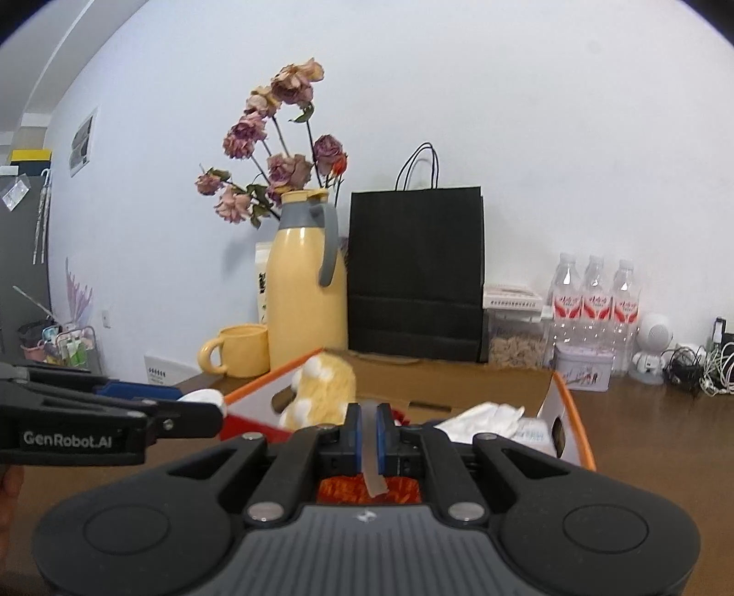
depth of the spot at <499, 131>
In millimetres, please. 572 millimetres
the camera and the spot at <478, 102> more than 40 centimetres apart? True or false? true
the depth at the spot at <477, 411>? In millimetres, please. 348 millimetres
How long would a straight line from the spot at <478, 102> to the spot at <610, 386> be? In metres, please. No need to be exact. 0.62 metres
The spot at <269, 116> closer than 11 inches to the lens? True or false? false
